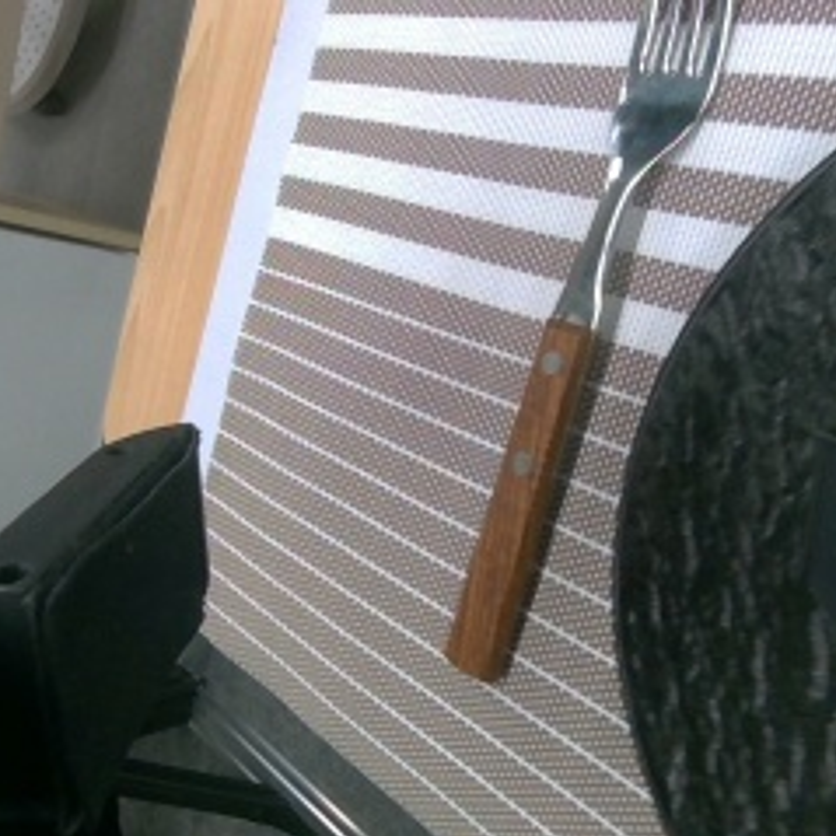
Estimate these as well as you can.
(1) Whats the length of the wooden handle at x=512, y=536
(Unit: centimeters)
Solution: 9.6 centimeters.
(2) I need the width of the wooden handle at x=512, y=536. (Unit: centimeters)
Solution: 1.4 centimeters.
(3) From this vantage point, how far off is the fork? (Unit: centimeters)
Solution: 18.4 centimeters.
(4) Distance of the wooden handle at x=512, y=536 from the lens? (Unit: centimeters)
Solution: 19.7 centimeters.
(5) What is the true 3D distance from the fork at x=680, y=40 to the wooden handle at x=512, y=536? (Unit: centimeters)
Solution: 13.0 centimeters.
